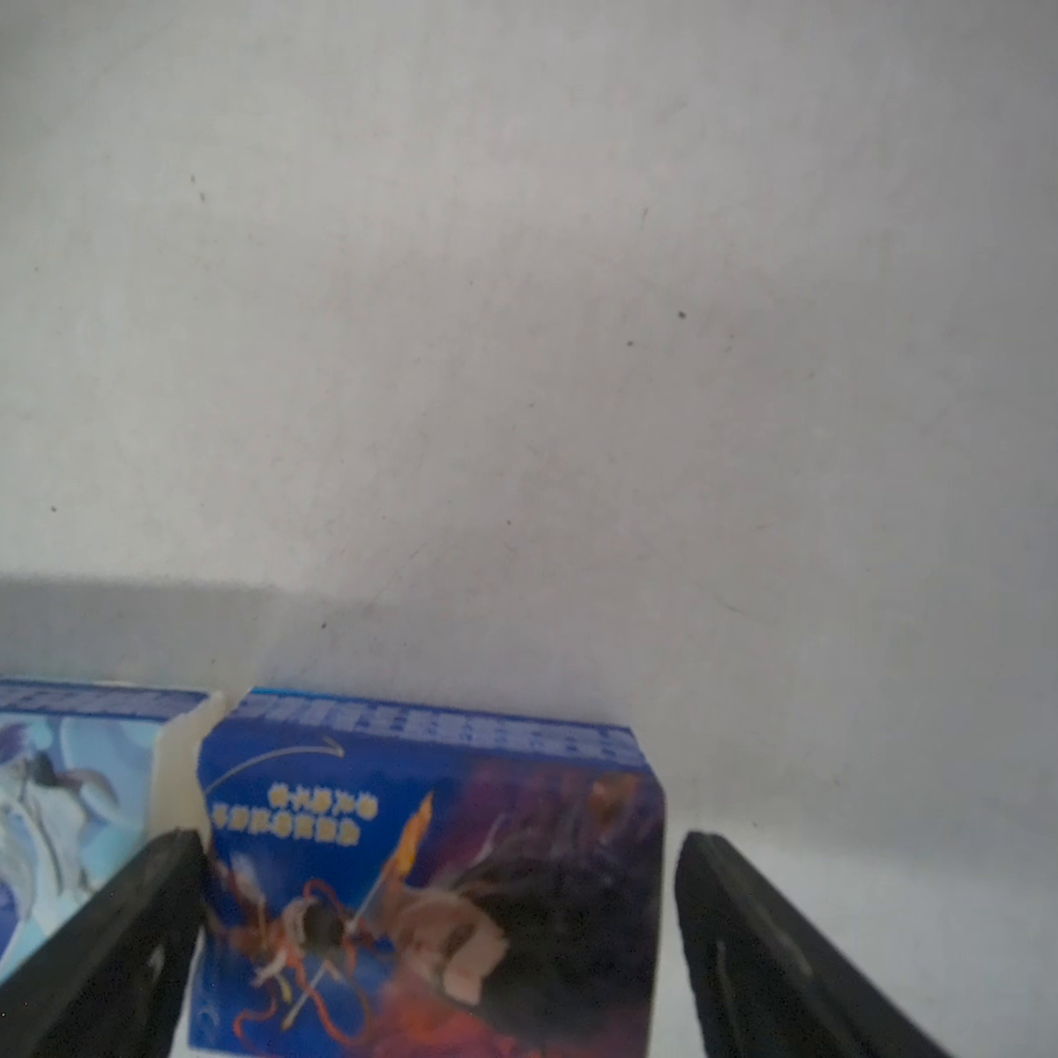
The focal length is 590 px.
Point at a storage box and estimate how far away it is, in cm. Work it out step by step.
Pixel: (436, 857)
Opposite edges: (212, 870), (659, 894)
Size in pixels = √((659 - 212)² + (894 - 870)²) = 448 px
True size ≈ 6.7 cm
Depth = focal length × true size / size in pixels = 590 × 6.7 / 448 = 8.8 cm
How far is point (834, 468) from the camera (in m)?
0.106
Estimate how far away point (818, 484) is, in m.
0.106
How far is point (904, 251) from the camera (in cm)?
10.3
